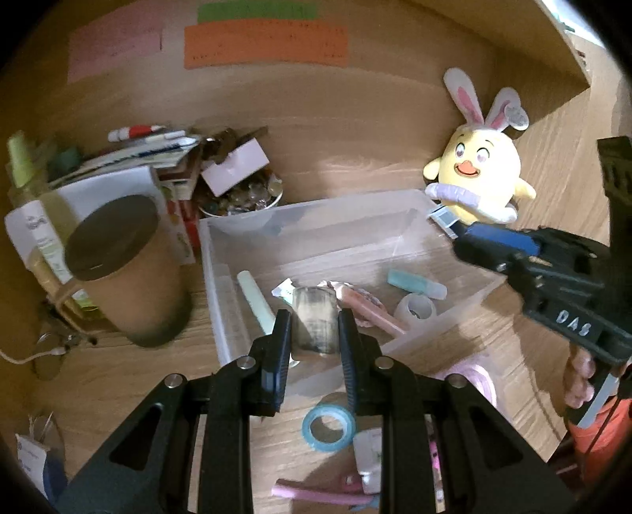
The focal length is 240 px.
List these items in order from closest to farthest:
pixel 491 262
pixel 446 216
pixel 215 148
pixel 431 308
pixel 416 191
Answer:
pixel 491 262 → pixel 446 216 → pixel 431 308 → pixel 215 148 → pixel 416 191

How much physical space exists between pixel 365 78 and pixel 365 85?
1.2 cm

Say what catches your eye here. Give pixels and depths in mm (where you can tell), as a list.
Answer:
- clear plastic bin (245, 233)
- small silvery cylinder (315, 324): 119 mm

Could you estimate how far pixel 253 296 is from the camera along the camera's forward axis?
0.22 metres

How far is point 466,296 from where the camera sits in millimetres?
248

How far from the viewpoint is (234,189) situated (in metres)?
0.26

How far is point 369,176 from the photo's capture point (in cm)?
39.5

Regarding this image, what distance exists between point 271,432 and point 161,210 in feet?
0.69

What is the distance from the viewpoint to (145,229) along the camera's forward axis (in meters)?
0.14

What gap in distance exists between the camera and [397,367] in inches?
2.86

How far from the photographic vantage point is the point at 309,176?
1.180 feet

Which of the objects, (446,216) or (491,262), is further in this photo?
(446,216)

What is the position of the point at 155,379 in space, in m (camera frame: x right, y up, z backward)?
(-0.144, -0.111, -0.162)

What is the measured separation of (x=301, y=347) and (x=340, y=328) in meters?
0.02

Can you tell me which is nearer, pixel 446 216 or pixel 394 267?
pixel 446 216

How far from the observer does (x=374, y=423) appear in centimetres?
15.9

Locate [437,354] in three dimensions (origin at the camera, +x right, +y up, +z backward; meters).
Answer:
(0.120, -0.097, -0.206)

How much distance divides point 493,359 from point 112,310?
36.4 cm
